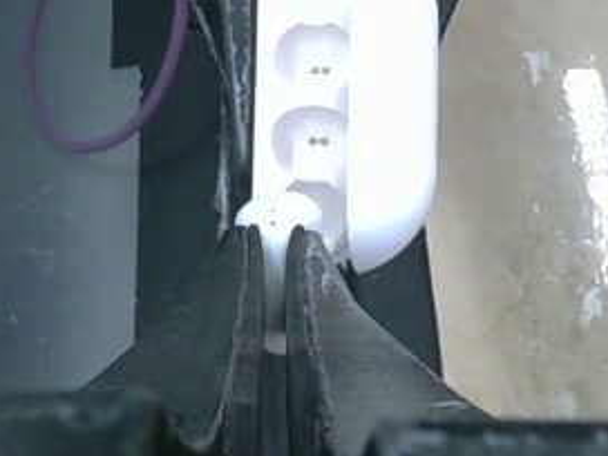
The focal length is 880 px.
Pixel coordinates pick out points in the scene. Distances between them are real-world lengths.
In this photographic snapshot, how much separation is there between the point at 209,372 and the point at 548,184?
1.256 feet

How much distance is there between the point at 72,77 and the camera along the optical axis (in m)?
0.51

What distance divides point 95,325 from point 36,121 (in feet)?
0.42

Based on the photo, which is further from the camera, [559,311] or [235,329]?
[559,311]

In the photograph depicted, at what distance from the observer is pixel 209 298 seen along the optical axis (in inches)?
4.24

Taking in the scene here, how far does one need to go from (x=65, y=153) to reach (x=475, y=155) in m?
0.23

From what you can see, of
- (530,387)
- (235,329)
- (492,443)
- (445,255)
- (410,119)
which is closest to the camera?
(492,443)

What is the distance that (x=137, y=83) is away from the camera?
49.7 cm

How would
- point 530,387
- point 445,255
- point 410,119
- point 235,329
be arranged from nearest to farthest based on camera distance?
point 235,329
point 410,119
point 530,387
point 445,255

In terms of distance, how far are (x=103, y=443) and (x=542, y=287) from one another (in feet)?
1.35

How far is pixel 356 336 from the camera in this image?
9.5 cm

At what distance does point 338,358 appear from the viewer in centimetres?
8.9

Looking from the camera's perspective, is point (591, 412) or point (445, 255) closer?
point (591, 412)

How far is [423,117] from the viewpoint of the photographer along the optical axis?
158 mm

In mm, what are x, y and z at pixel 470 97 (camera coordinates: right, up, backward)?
(88, 70, -465)

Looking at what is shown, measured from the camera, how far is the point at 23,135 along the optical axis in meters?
0.50

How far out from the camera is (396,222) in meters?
0.16

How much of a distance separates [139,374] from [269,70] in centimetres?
10.1

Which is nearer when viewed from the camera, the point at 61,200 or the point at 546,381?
the point at 546,381

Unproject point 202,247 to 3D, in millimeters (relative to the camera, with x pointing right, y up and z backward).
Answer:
(-53, -9, -458)

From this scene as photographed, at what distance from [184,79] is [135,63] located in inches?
1.34

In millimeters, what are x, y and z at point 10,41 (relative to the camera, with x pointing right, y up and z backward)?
(-180, 114, -525)

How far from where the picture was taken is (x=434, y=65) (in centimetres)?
16.1
